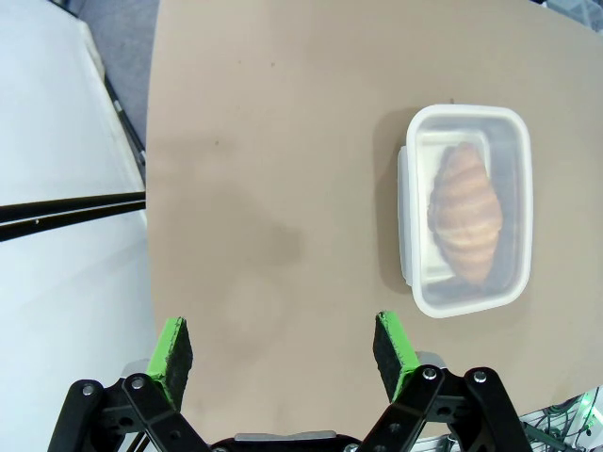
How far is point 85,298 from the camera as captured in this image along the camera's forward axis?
69.6 cm

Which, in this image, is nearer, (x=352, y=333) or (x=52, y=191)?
(x=352, y=333)

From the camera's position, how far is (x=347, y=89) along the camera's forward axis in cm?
32.0

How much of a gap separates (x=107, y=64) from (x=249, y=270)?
1311 millimetres

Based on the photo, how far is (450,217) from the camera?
0.34 metres

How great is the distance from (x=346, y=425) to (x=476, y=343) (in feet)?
0.64

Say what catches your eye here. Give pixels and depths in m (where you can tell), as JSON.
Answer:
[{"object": "clear white-rimmed lid", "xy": [466, 123]}, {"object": "lidded container", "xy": [415, 283], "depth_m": 0.320}]

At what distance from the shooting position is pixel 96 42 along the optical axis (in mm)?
1121

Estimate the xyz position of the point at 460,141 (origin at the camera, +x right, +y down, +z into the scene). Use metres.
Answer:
(0.169, -0.095, 0.328)

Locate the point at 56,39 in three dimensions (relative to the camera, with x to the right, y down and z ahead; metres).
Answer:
(-0.881, -0.690, 0.859)

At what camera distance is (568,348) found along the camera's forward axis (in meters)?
0.38

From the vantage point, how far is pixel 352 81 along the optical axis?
318mm

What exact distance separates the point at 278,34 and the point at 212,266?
251 mm

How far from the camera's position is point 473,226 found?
0.34m

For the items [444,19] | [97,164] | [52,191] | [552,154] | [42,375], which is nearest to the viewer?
[444,19]

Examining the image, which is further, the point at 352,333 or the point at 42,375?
the point at 42,375

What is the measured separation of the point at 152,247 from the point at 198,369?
0.15 meters

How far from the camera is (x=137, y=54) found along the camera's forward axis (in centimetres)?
113.8
